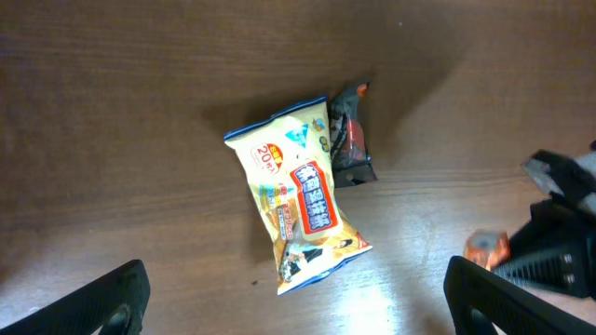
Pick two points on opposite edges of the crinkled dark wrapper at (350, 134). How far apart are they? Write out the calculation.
Physical span ~ 12.4 cm
Edge pixels: (347, 89), (354, 185)
Span in the image = sqrt((354 - 347)**2 + (185 - 89)**2) = 96 px
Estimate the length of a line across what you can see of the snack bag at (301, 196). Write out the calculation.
Physical span ~ 20.9 cm
Edge pixels: (273, 115), (329, 274)
Span in the image = sqrt((329 - 273)**2 + (274 - 115)**2) = 169 px
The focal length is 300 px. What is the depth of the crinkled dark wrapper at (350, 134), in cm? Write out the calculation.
Depth = focal length * physical span / span in the image = 300 * 12.4 / 96 = 38.8 cm
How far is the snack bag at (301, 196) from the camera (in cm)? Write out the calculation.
Depth = focal length * physical span / span in the image = 300 * 20.9 / 169 = 37.1 cm
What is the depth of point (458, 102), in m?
0.450
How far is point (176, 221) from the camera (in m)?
0.368
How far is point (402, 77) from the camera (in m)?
0.421
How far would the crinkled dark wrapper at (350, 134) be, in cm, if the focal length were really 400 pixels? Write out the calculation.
Depth = focal length * physical span / span in the image = 400 * 12.4 / 96 = 51.7 cm
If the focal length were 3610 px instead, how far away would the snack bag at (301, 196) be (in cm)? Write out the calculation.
Depth = focal length * physical span / span in the image = 3610 * 20.9 / 169 = 446.4 cm
